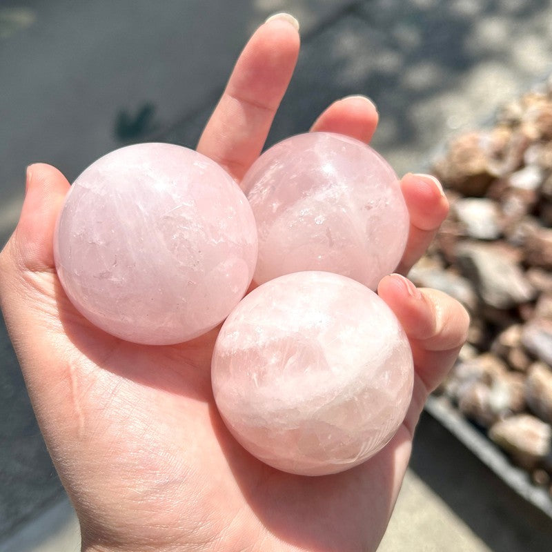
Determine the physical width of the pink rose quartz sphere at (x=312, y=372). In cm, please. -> About 5.2 centimeters.
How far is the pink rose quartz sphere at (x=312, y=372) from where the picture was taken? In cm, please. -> About 24.9 centimeters.
